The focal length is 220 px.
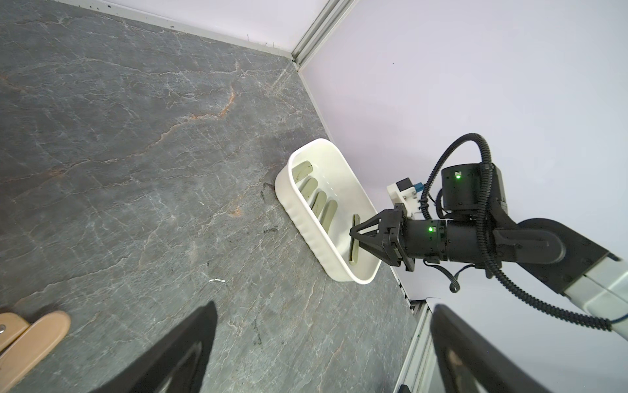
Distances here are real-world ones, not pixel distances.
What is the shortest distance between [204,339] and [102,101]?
12.49 inches

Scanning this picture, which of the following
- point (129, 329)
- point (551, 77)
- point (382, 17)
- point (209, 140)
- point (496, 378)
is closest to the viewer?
point (496, 378)

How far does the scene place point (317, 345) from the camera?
339 mm

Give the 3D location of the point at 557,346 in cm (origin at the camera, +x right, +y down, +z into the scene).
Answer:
(50.8, 30.3, 46.4)

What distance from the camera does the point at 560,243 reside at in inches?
8.22

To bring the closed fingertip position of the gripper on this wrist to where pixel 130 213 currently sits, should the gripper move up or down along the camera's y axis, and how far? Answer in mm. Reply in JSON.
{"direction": "up", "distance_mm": 30}

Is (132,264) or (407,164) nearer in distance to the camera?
(132,264)

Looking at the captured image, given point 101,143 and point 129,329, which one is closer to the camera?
point 129,329

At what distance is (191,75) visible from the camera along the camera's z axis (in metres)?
0.358

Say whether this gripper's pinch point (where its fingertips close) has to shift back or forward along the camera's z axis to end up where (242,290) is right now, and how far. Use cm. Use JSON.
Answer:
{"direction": "forward", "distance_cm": 19.9}

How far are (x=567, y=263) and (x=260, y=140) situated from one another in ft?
1.390

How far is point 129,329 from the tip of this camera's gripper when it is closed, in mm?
228

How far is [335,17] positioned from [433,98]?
303 mm

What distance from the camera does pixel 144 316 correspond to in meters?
0.222

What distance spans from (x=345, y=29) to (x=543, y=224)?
0.541m

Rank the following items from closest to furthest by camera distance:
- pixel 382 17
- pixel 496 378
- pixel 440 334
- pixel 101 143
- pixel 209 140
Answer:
pixel 496 378, pixel 440 334, pixel 101 143, pixel 209 140, pixel 382 17

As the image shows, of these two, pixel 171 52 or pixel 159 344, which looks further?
pixel 171 52

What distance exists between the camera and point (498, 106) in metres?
0.422

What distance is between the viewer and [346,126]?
1.978 feet

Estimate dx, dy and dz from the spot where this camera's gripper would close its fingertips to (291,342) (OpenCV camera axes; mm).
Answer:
(-36, 148, 219)

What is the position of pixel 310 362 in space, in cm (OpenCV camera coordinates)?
(-0.9, 23.1, 32.3)

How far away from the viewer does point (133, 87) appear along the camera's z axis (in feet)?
0.959

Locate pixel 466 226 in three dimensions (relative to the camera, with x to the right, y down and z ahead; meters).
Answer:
(0.183, 0.037, 0.269)

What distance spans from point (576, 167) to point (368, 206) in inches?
14.21

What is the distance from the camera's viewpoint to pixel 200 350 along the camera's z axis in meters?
0.085

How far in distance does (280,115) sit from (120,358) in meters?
0.414

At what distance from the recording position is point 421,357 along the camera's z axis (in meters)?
0.504
